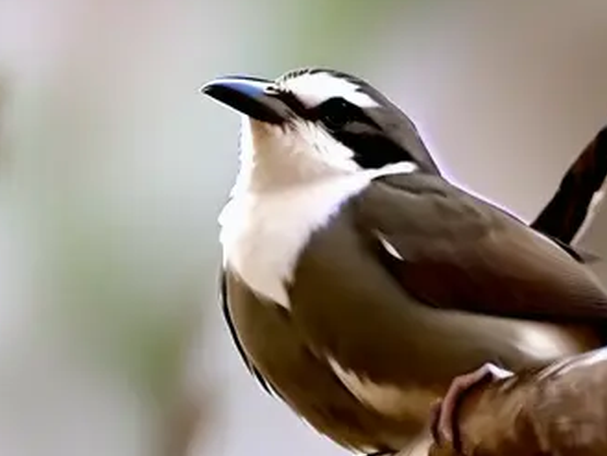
The small perched bird located at <380, 266> width? 6.3cm
